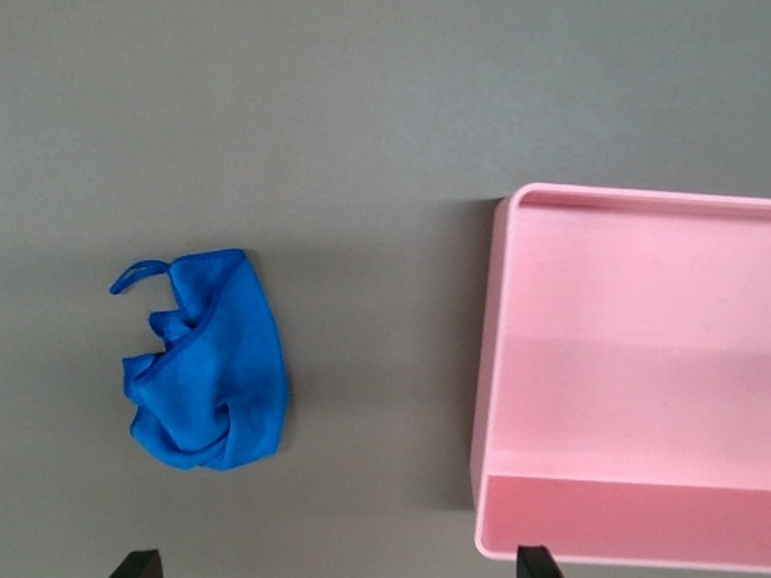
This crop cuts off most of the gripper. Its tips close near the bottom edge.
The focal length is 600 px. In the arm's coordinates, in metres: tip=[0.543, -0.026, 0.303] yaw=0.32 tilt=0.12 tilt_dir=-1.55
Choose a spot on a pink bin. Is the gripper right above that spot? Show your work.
Pink bin: pixel (674, 399)
Where the gripper would land: (376, 325)
Error right in the image ≈ 0.232 m
Error up in the image ≈ -0.060 m
Image right, in the arm's axes = (cos(yaw), sin(yaw)) = (cos(0.32), sin(0.32)) = (0.949, 0.315)
Image up, in the arm's axes = (-sin(yaw), cos(yaw)) = (-0.315, 0.949)
Move = error right × image right + error up × image up = 0.232 × (0.949, 0.315) + (-0.060) × (-0.315, 0.949) = (0.239, 0.016) m
Goal = tip + move = (0.543, -0.026) + (0.239, 0.016) = (0.782, -0.010) m
Length of the move = √(0.239² + 0.016²) = 0.240 m
Lined up (within 0.02 m)? 0.240 ≥ 0.02, so no
